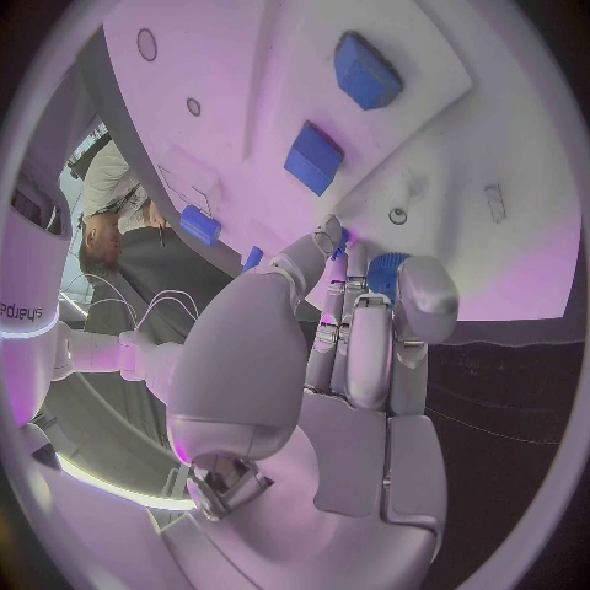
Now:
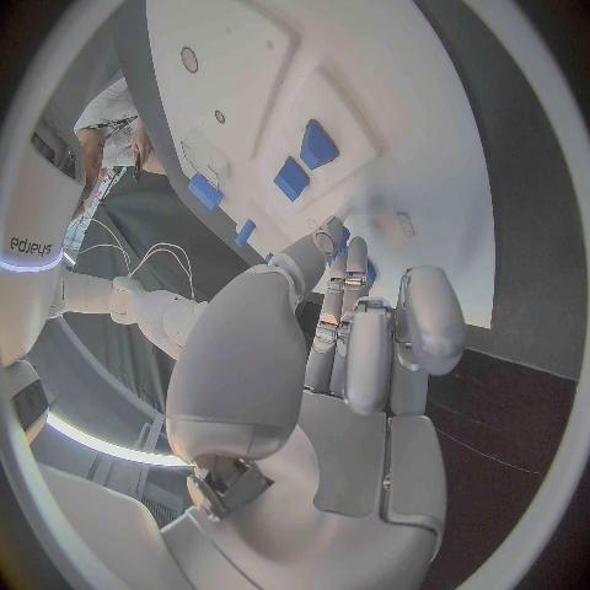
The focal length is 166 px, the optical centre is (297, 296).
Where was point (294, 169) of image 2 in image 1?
[316, 140]
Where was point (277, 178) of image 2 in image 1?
[289, 162]
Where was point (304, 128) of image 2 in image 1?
[331, 54]
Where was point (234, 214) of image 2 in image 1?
[236, 245]
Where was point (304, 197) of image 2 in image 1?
[336, 186]
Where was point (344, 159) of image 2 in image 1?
[414, 96]
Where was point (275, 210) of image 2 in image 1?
[288, 226]
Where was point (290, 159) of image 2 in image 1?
[308, 125]
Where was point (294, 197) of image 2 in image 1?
[322, 187]
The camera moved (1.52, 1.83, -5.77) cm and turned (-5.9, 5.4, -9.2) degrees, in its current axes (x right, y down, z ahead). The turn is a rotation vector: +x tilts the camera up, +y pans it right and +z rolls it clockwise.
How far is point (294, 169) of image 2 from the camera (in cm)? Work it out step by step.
Same point in image 1: (316, 140)
Lens distortion: too large to triangulate
Depth by eye ~ 11.4 cm
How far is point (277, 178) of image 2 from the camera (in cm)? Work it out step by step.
Same point in image 1: (289, 162)
Lens distortion: too large to triangulate
Depth by eye ~ 11.5 cm
